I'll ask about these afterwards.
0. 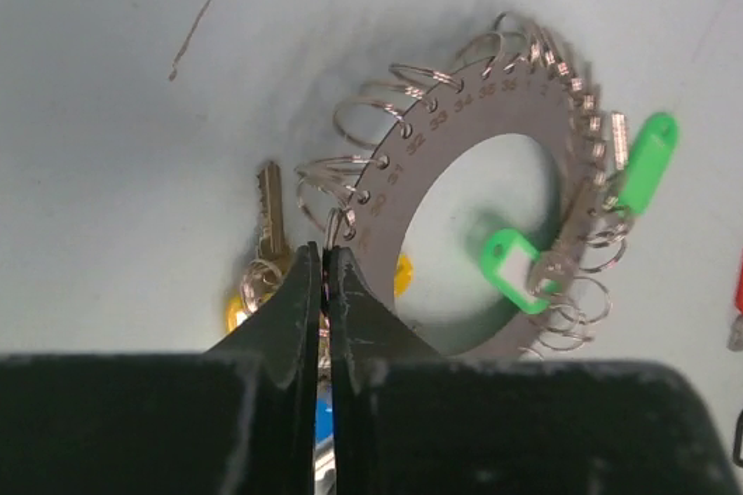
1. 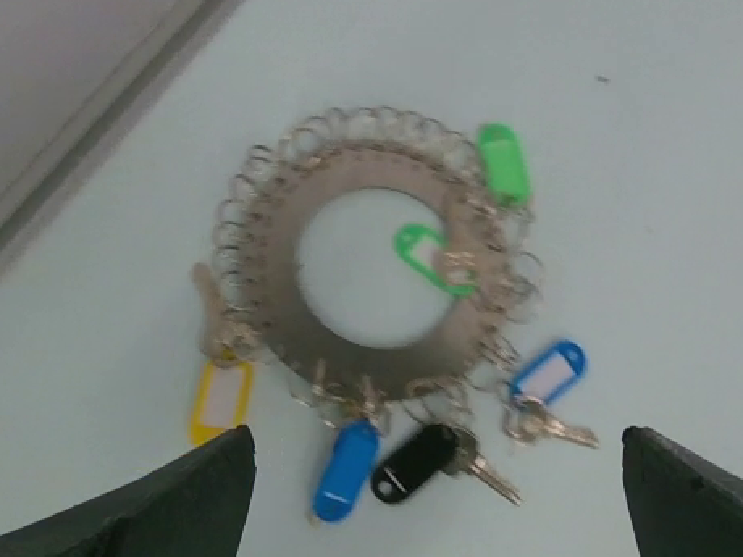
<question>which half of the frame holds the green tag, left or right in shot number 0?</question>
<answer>Right.</answer>
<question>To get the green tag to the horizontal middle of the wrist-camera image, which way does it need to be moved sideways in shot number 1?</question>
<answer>Left.</answer>
